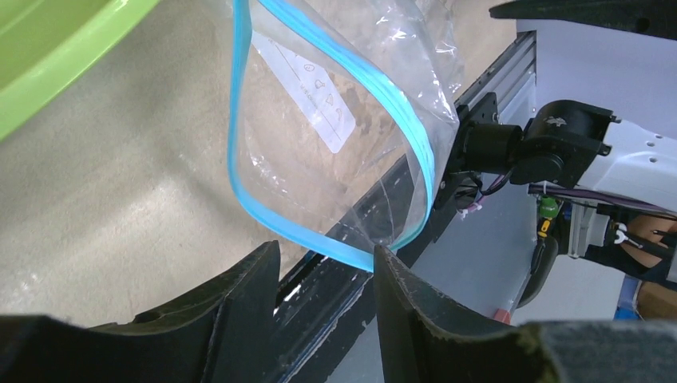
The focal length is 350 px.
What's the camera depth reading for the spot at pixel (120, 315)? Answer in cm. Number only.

19.1

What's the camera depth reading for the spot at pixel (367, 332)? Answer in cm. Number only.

36.7

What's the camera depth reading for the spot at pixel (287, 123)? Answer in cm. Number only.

25.2

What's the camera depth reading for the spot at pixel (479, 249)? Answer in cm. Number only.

56.9

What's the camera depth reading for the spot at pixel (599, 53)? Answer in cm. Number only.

55.4

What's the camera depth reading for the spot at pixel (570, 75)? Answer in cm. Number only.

59.7

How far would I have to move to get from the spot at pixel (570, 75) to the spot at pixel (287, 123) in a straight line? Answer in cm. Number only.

58.0

